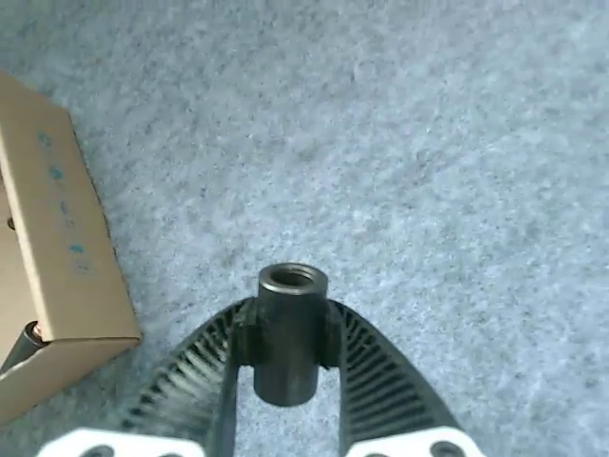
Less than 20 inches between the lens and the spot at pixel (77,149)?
yes
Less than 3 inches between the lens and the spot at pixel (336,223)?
no
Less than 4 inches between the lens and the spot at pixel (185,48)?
no
